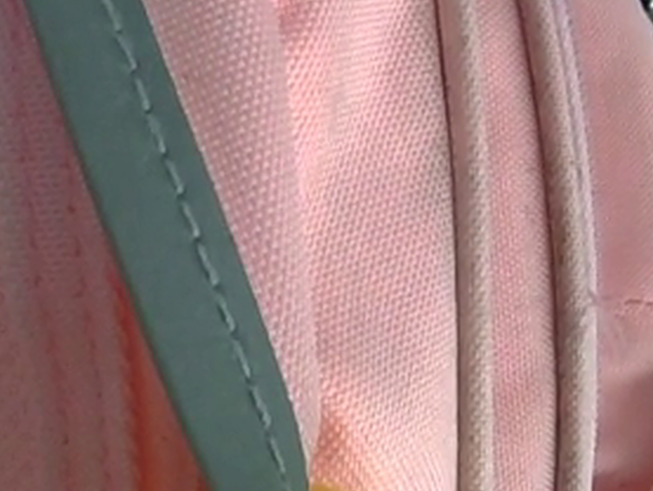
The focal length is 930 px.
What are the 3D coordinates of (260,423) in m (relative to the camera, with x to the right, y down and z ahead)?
(-0.005, 0.014, 0.072)

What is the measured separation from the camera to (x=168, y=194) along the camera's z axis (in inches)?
2.90

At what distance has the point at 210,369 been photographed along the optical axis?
0.072 meters

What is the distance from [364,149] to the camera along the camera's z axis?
132 mm

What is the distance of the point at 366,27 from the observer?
131 mm

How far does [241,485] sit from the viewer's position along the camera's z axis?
0.232ft

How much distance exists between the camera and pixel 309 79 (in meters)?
0.123

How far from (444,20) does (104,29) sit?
0.255ft

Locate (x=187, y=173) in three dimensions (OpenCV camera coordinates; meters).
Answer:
(-0.011, -0.006, 0.075)

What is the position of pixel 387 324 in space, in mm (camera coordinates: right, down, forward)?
(8, 11, 132)

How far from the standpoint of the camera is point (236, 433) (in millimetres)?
71

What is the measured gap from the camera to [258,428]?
72 millimetres

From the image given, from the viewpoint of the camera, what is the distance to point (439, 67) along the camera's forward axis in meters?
0.142
